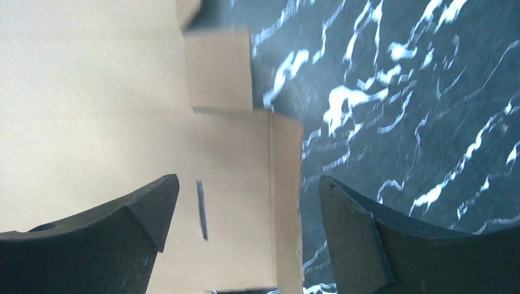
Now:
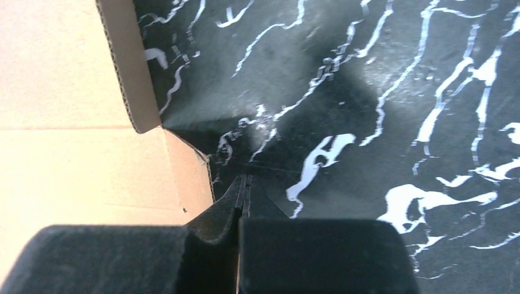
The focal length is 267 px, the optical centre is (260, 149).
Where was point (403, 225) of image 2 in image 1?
[340, 117]
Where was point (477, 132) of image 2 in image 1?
[376, 50]
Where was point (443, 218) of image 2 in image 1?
[362, 110]
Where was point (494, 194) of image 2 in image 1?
[387, 90]
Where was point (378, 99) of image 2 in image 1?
[323, 26]
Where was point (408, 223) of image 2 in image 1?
[343, 115]
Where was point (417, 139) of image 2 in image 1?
[344, 57]
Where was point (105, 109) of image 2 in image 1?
[111, 32]
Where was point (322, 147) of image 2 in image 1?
[288, 61]
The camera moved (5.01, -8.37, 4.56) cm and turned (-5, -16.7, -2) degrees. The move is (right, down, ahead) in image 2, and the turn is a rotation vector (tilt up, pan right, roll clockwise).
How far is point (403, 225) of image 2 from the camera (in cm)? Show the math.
Same point in image 1: (340, 117)
Lens distortion: small
Without the rotation = (340, 117) rotated by (5, 16.7, 2) degrees = (440, 91)
Parallax in y = 91 - 225 = -134 px
Pixels from centre = 91 - 149 = -58 px
Depth = (focal length · move down - pixels from centre · move ahead) / parallax = (267 · (-8.37) - (-58) · 4.56) / (-134) = (-2234.79 - (-264.48)) / (-134) = -1970.31 / (-134) = 14.7 cm
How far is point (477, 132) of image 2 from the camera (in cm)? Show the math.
Same point in image 1: (376, 50)
Lens distortion: small
Without the rotation = (376, 50) rotated by (5, 16.7, 2) degrees = (499, 5)
Parallax in y = 5 - 132 = -127 px
Pixels from centre = 5 - 149 = -144 px
Depth = (focal length · move down - pixels from centre · move ahead) / parallax = (267 · (-8.37) - (-144) · 4.56) / (-127) = (-2234.79 - (-656.64)) / (-127) = -1578.15 / (-127) = 12.4 cm
